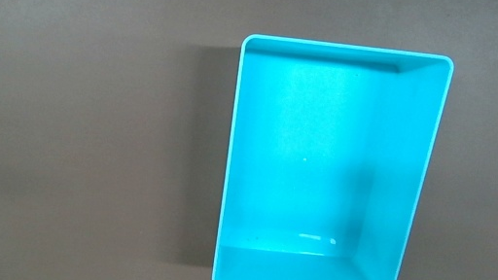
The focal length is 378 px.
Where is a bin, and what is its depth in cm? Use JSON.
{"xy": [326, 149], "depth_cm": 54.8}
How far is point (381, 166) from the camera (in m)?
0.53
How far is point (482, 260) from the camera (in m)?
0.59
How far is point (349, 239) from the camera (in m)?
0.58
